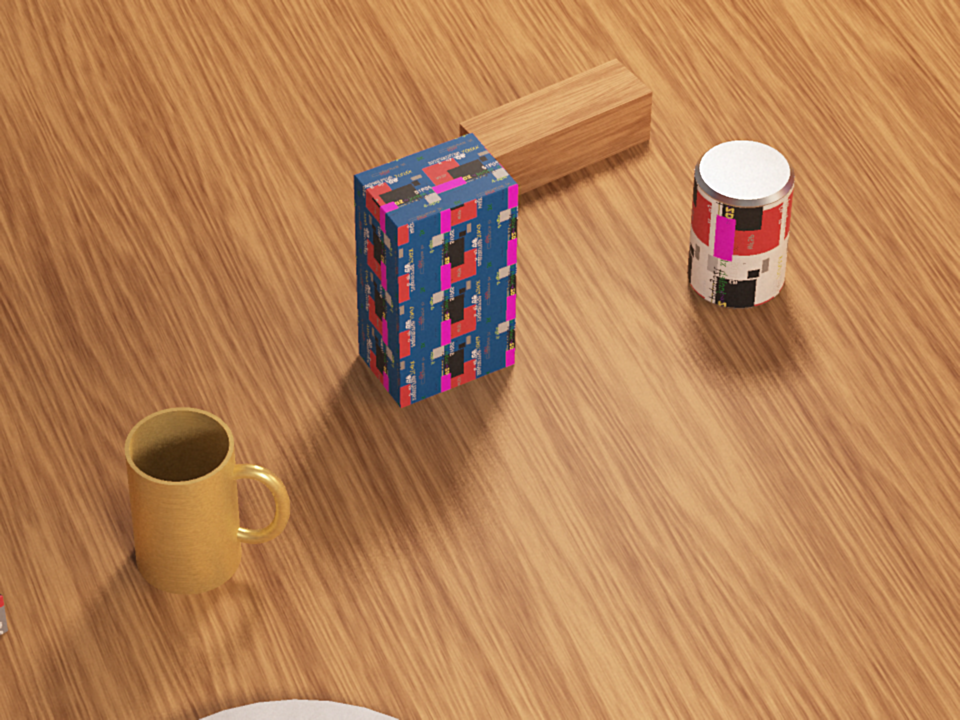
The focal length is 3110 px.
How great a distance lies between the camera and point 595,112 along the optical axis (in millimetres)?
2434

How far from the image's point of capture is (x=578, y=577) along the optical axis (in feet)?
7.046

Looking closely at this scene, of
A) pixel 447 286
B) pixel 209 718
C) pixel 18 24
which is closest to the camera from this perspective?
pixel 209 718

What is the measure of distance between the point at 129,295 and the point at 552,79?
1.369ft

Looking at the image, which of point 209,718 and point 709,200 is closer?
point 209,718

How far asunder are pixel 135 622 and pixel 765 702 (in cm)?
43.0

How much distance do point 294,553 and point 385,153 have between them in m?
0.435

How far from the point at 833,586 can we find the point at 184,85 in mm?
729

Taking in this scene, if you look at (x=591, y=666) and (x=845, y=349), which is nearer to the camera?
(x=591, y=666)

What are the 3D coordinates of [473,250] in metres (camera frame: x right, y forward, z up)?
(-0.005, 2.197, 0.077)

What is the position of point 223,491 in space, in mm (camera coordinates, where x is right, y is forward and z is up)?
(-172, 2085, -88)

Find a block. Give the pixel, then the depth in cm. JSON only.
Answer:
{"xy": [566, 125], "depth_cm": 242.3}

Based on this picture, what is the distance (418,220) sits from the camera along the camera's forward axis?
2.150m

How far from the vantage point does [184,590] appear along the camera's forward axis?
213.1 cm

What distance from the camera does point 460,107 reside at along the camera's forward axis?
251.5 centimetres

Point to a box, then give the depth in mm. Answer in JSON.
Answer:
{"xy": [436, 268], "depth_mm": 2189}

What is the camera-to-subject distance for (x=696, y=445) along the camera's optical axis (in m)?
2.240

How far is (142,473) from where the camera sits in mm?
2066

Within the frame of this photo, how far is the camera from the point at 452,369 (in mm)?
2267
